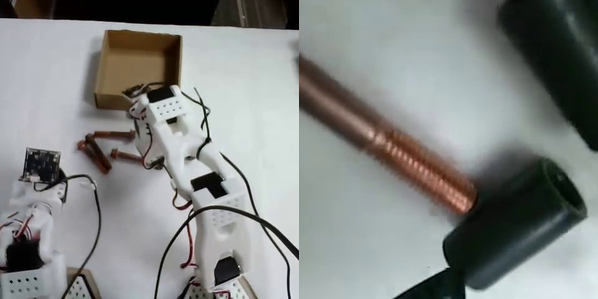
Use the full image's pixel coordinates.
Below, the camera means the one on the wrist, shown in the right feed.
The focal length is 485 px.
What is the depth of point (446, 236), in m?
0.125
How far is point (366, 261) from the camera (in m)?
0.136
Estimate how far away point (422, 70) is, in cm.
10.3
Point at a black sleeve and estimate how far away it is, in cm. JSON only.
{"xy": [514, 223], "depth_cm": 11.2}
